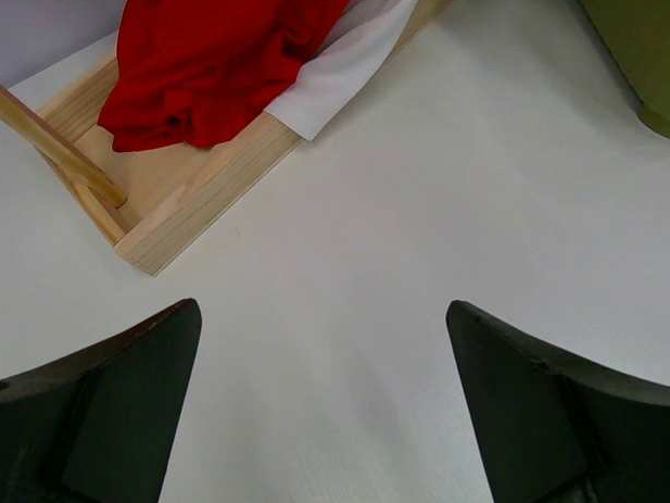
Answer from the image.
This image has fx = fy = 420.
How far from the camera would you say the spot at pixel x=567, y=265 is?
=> ~346 mm
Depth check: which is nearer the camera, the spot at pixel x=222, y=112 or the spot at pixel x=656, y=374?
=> the spot at pixel x=656, y=374
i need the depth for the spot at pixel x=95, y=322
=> ~408 mm
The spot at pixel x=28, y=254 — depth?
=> ~455 mm
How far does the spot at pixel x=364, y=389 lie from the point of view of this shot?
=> ~337 mm
